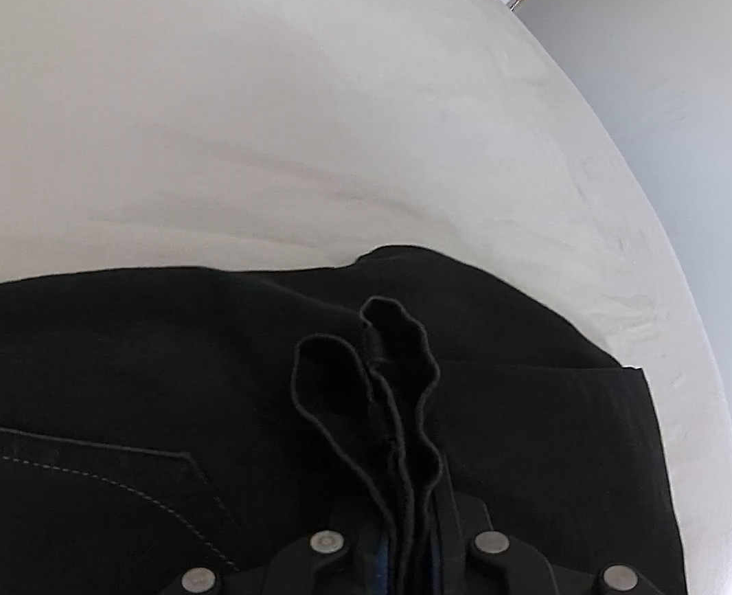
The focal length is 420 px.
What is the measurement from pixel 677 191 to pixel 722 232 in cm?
22.9

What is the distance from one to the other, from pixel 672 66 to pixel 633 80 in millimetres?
194

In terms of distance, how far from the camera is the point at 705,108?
3.249ft

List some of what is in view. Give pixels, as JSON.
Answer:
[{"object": "white bed", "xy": [200, 116]}, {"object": "pants", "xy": [379, 370]}]

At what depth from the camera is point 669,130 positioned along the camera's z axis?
113.3 centimetres

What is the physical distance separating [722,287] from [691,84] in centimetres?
77.6

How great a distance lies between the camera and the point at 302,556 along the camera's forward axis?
0.07m

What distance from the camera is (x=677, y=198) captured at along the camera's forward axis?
109.9 cm

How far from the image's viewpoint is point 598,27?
1453 mm

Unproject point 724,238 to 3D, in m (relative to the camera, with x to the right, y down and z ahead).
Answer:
(1.081, -0.223, 0.933)

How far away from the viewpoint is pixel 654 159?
1.19m

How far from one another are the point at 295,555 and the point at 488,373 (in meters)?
0.13

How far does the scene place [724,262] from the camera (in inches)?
36.44

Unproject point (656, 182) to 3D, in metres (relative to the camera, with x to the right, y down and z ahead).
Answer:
(0.998, -0.438, 1.181)

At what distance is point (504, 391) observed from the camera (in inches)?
7.08
